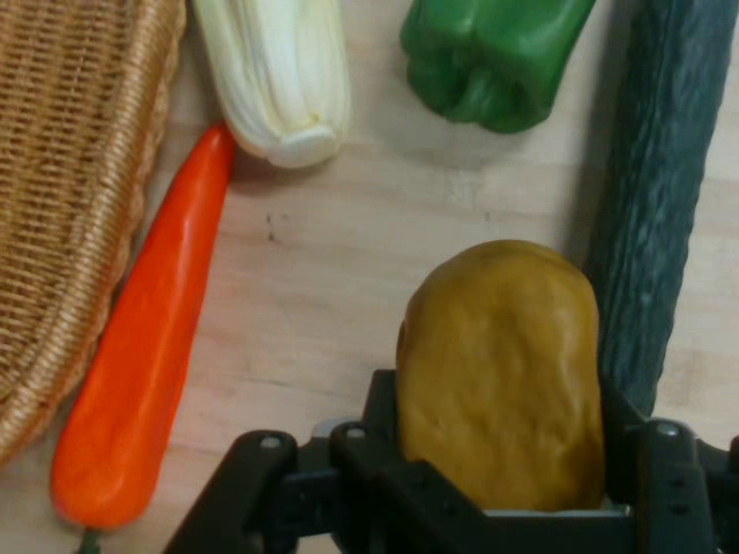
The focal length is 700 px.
1. Which sits closer to the camera, point (40,135) or point (681,204), in this frame?
point (681,204)
2. Which sits closer to the camera, point (342,516) or the basket wall near (58,173), in this frame?
point (342,516)
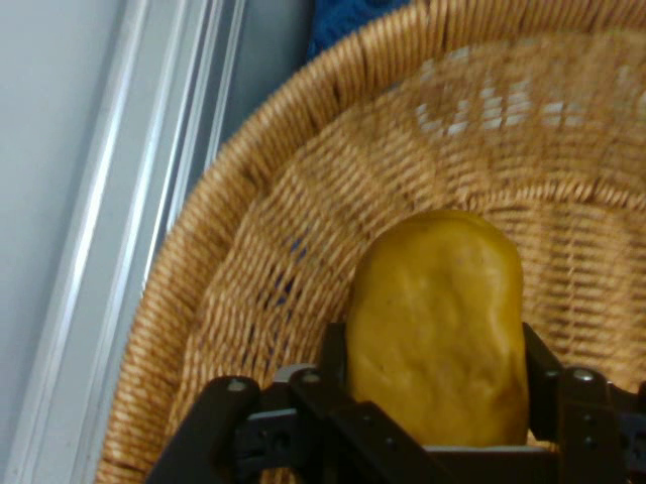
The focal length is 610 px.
3. Which sits closer to the camera, point (369,70) or the yellow potato near (439,327), in this frame?
yellow potato near (439,327)
4. Which sits closer to the camera, point (515,225) or point (340,336), in this frame?
point (340,336)
